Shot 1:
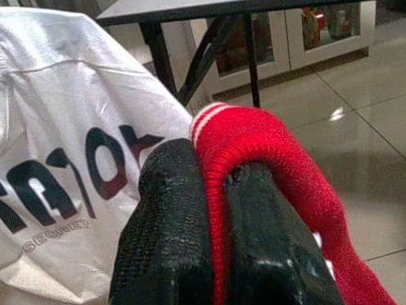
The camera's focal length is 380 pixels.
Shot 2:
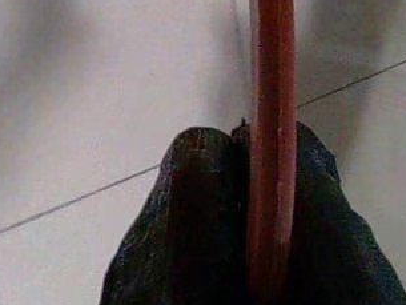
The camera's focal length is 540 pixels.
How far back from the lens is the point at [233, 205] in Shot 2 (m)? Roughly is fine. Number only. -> 0.07
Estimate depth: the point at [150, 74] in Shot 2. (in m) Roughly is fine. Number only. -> 0.73
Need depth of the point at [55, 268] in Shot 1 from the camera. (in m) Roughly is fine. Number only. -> 0.54
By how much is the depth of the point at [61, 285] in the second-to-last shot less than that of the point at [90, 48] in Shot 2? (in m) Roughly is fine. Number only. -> 0.13
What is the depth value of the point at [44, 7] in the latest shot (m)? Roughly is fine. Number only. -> 0.63
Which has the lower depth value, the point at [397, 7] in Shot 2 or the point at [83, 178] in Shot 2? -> point at [83, 178] in Shot 2
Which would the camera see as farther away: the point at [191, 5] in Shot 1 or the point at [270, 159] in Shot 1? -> point at [191, 5] in Shot 1
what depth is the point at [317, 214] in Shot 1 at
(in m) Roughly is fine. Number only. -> 0.09
